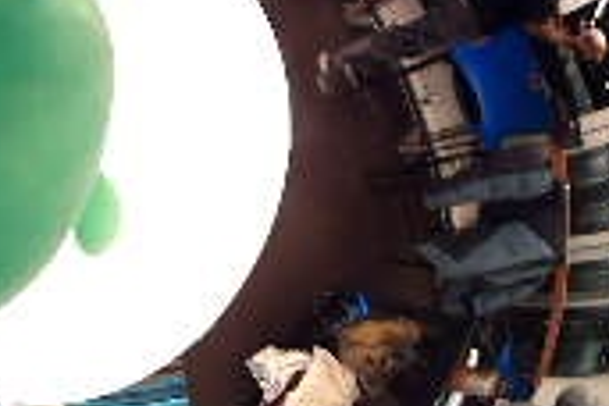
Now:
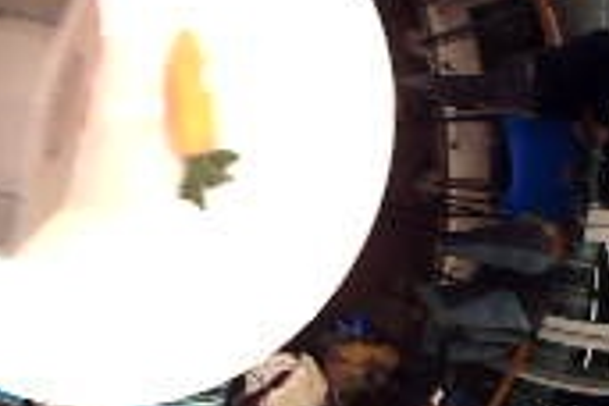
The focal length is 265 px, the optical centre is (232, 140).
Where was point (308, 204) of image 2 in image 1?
[191, 167]
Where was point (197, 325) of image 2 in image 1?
[104, 305]
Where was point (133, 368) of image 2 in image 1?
[57, 356]
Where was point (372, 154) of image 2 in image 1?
[261, 107]
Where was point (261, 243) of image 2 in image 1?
[148, 212]
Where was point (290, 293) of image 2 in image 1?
[199, 263]
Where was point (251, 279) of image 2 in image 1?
[146, 251]
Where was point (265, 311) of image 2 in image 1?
[175, 285]
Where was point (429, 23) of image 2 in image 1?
out of view
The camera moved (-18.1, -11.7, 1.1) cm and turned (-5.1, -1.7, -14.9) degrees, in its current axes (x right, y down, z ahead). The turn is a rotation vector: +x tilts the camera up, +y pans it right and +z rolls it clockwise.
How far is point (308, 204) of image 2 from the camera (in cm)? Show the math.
Same point in image 1: (191, 167)
Lens distortion: small
Corrected for the turn = (191, 167) rotated by (5.1, 1.7, 14.9) degrees = (197, 133)
Parallax in x = 197 - 308 = -111 px
Pixels from centre = 197 - 232 = -35 px
Depth = (focal length * move right - pixels from centre * move ahead) / parallax = (265 * (-18.1) - (-35) * 1.1) / (-111) = (-4796.5 - (-38.5)) / (-111) = -4758 / (-111) = 42.9 cm
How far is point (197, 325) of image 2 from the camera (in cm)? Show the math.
Same point in image 1: (104, 305)
Lens distortion: too large to triangulate
Depth ~ 34.2 cm
